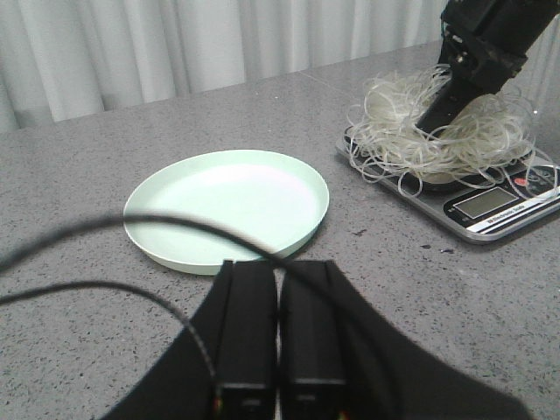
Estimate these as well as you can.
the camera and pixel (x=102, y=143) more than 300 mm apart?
yes
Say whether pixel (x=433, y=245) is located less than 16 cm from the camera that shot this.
no
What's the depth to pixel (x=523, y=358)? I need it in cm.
Relative to the camera, pixel (x=523, y=358) sits at a depth of 25.9 cm.
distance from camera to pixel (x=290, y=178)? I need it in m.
Looking through the camera, pixel (x=290, y=178) is about 0.438 m away.
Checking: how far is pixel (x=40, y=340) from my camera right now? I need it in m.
The camera sees pixel (x=40, y=340) at a depth of 0.288 m.
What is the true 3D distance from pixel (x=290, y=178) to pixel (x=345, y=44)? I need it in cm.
Pixel (x=345, y=44) lies at a distance from pixel (x=290, y=178) of about 47.2 cm.
